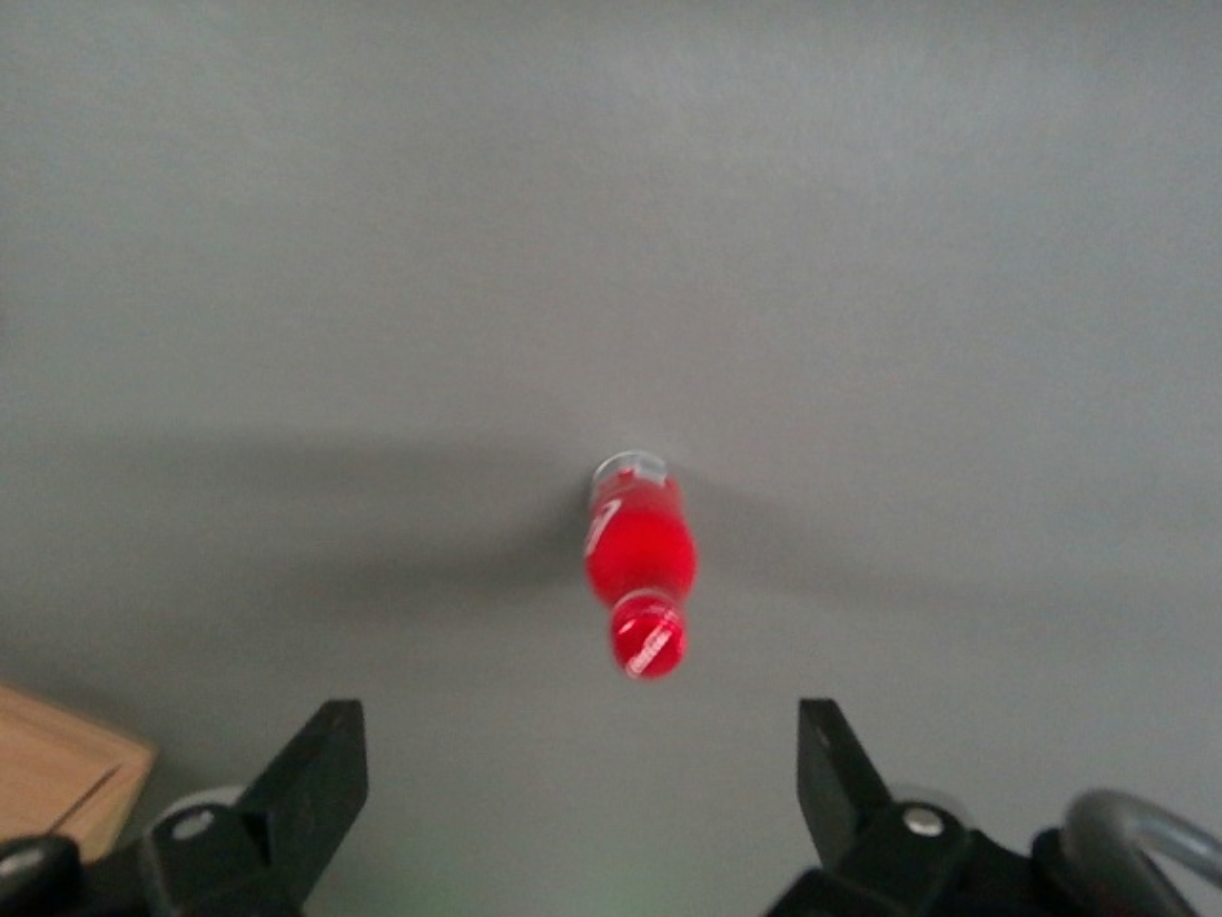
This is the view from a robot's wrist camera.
distance from camera to the bottle?
1. 300 millimeters 2. 488 millimeters 3. 184 millimeters 4. 113 millimeters

1

width of the red cap?
1. 6 millimeters 2. 12 millimeters 3. 51 millimeters 4. 25 millimeters

4

Work out how far the red cap at pixel (646, 619) is from the bottle at pixel (638, 543).
1. 12 millimeters 2. 25 millimeters 3. 51 millimeters

3

Estimate the camera's range to the red cap.
1. 253 millimeters 2. 498 millimeters 3. 355 millimeters 4. 698 millimeters

1

